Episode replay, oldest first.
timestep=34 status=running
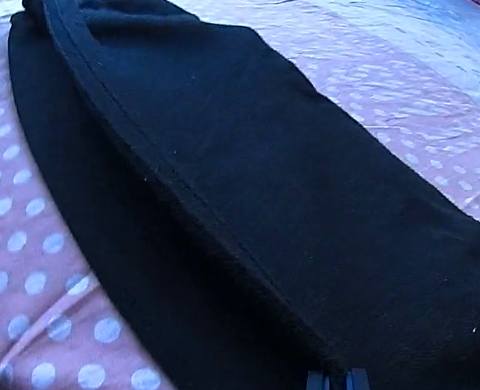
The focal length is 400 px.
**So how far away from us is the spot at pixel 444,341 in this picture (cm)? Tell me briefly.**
It's roughly 12.7 cm from the lens.

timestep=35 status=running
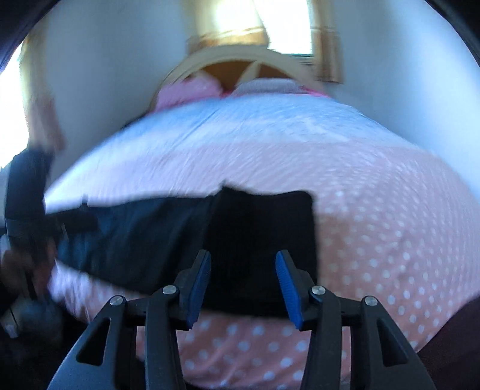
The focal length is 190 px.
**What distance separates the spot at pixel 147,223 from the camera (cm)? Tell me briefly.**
Looks like 22.6 cm.

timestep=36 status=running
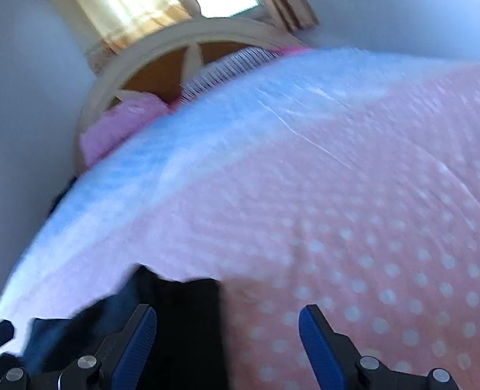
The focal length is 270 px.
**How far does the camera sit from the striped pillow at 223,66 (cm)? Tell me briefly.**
Roughly 142.5 cm from the viewpoint.

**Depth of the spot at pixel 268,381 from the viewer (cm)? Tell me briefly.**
I'd say 12.4 cm.

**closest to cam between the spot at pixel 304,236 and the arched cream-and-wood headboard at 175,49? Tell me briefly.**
The closer one is the spot at pixel 304,236.

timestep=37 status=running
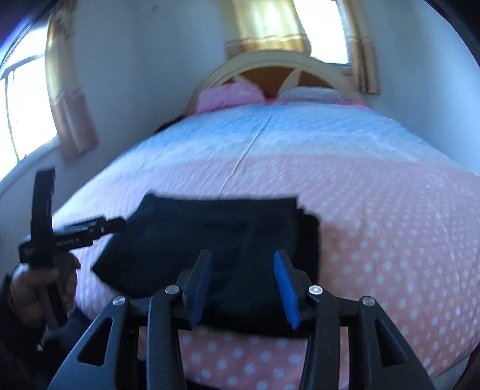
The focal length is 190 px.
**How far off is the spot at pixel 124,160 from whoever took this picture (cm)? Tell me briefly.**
The spot at pixel 124,160 sits about 71.6 cm away.

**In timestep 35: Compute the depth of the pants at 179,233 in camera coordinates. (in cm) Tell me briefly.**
About 21.3 cm.

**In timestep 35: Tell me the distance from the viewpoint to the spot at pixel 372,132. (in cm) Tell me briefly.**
Estimated at 47.7 cm.

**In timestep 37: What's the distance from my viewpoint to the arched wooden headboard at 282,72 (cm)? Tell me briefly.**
I'd estimate 137.3 cm.

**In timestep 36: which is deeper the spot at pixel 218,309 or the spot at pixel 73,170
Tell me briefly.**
The spot at pixel 73,170, it's more distant.

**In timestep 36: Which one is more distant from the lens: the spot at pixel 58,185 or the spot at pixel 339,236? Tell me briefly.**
The spot at pixel 58,185 is the farther one.

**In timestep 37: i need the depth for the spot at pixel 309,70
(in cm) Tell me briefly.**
Somewhere near 129.2 cm.

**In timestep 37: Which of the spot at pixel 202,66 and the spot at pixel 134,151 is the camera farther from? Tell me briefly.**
That would be the spot at pixel 202,66.

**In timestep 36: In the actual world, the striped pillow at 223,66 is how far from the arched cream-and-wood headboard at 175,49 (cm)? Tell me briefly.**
About 41.2 cm, straight-line.

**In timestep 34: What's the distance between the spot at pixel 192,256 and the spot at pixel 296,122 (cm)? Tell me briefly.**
About 10.3 cm apart.

